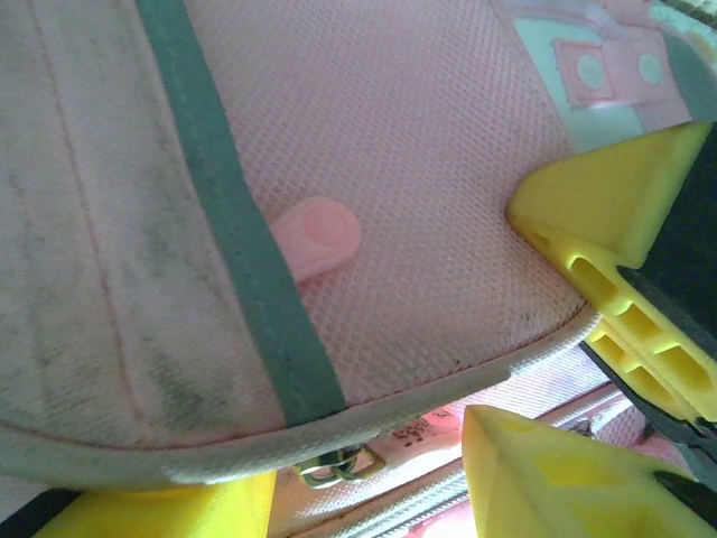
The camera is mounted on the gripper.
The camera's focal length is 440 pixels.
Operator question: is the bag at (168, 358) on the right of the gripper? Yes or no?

no

